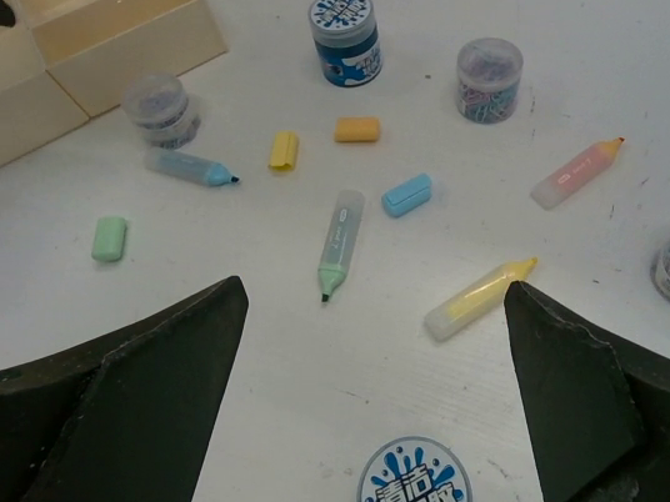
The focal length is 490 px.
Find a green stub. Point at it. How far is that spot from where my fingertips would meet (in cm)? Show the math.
Where the fingertips would meet: pixel (374, 291), depth ≈ 14.9 cm
Green stub: pixel (110, 232), depth ≈ 43.3 cm
Forward = object depth - fingertip depth = 43.3 - 14.9 = 28.4 cm
Right of the fingertips ≈ -24.7 cm
Down from the fingertips ≈ -2.0 cm
Straight-line distance = √(forward² + right² + down²) = √(28.4² + (-24.7)² + (-2.0)²) = 37.7 cm
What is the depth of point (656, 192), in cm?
42.2
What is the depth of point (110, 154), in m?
0.499
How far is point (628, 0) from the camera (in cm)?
54.0
